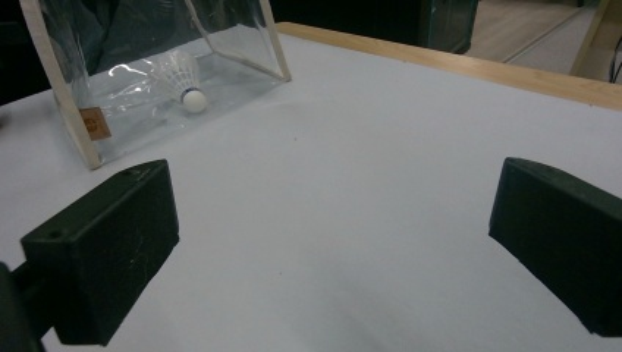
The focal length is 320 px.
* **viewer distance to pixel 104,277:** 61 millimetres
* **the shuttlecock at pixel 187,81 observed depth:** 377 millimetres
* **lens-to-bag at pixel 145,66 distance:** 500 millimetres
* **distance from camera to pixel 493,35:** 2103 millimetres
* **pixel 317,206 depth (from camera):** 238 millimetres
